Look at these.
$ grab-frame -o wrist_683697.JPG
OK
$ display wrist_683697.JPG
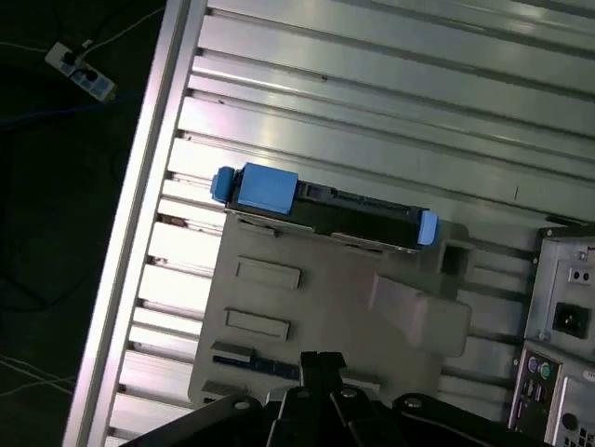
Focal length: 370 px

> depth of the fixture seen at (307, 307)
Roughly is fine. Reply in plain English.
The fixture seen at (307, 307) sits 13 inches from the camera.
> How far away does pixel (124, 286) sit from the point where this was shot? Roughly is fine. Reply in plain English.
The depth at pixel (124, 286) is 13 inches.
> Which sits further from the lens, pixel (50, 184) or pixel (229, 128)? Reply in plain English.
Between pixel (229, 128) and pixel (50, 184), the object deeper in the scene is pixel (50, 184).
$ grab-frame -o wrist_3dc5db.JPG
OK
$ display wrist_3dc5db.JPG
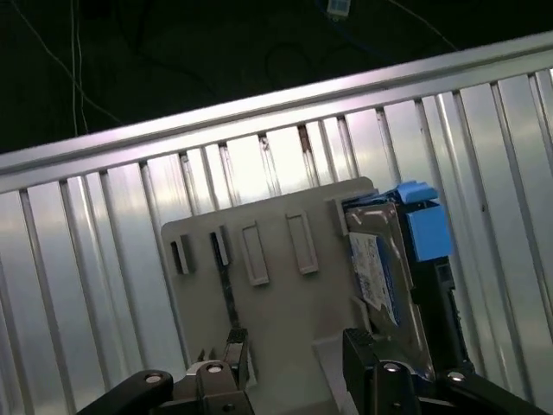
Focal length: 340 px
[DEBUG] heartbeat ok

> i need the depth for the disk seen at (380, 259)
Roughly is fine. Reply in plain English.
The range from the camera to the disk seen at (380, 259) is 9 inches.
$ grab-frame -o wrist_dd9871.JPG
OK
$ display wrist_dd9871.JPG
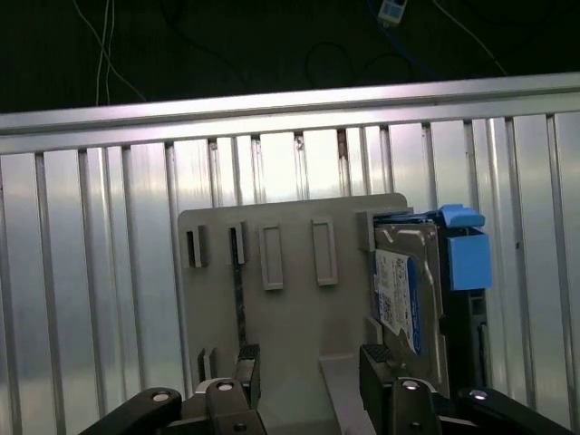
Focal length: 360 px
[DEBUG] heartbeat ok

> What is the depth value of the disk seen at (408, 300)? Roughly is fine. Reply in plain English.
The disk seen at (408, 300) has a depth from the camera of 9 inches.
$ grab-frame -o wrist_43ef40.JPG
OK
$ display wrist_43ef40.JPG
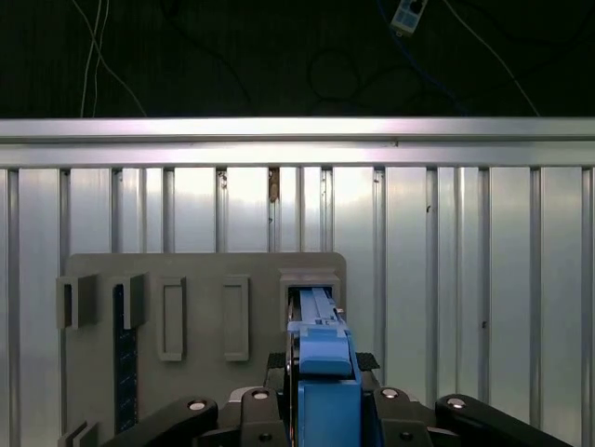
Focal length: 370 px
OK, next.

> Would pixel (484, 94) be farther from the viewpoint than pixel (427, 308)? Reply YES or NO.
YES.
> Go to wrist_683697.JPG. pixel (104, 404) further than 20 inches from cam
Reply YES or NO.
NO.
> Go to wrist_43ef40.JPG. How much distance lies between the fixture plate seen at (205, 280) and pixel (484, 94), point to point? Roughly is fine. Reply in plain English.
Pixel (484, 94) lies at a distance from the fixture plate seen at (205, 280) of about 45 inches.
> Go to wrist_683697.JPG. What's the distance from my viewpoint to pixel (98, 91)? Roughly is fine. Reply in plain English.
The distance from the camera to pixel (98, 91) is 45 inches.
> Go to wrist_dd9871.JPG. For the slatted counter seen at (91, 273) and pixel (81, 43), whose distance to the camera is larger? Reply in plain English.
Comparing how far the slatted counter seen at (91, 273) and pixel (81, 43) are from the camera, the farther is pixel (81, 43).
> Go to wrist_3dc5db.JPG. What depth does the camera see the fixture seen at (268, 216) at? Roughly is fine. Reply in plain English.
From the lens, the fixture seen at (268, 216) is about 13 inches away.
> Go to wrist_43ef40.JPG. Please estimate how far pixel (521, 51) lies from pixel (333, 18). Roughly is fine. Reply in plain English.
Pixel (521, 51) and pixel (333, 18) sit about 23 inches from each other.
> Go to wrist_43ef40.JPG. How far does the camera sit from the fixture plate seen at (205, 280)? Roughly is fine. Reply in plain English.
The camera is separated from the fixture plate seen at (205, 280) by 11 inches.
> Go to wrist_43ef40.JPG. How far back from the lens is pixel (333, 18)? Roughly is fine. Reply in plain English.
In camera coordinates, pixel (333, 18) has a depth of 43 inches.
